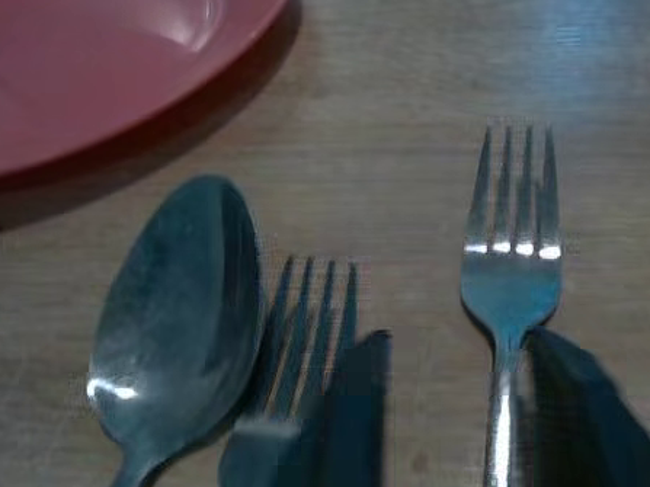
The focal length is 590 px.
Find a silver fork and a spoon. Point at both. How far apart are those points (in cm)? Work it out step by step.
Silver fork: pixel (512, 263), depth ≈ 13.6 cm
Spoon: pixel (179, 330), depth ≈ 12.5 cm
Offset across the image ≈ 7.4 cm
Depth offset = 13.6 - 12.5 = 1.1 cm
Distance = sqrt(offset across the image^2 + depth offset^2) = sqrt(7.4^2 + 1.1^2) = 7.5 cm
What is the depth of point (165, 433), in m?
0.116
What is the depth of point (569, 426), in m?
0.085
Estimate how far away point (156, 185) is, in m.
0.167
